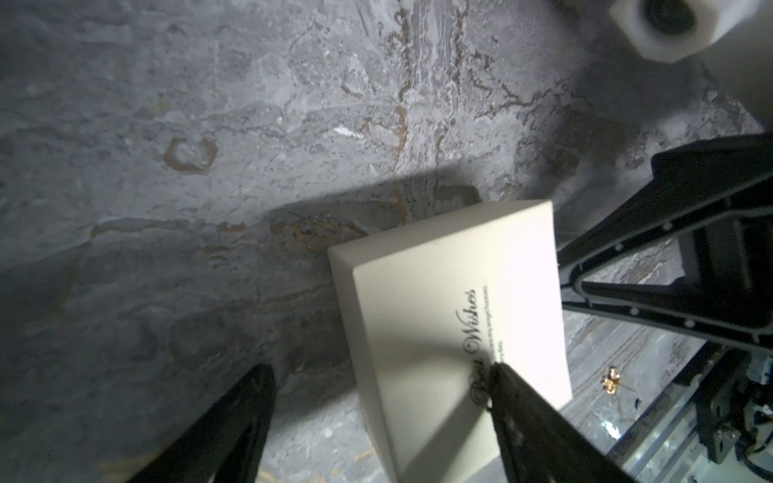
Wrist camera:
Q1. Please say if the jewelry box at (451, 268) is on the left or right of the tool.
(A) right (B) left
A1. A

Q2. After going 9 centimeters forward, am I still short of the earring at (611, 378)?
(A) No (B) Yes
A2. A

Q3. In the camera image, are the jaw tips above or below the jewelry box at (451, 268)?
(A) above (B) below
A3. B

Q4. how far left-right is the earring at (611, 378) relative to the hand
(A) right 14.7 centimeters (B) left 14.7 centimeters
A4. A

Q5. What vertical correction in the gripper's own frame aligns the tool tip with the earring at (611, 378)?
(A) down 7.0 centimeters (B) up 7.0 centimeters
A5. A

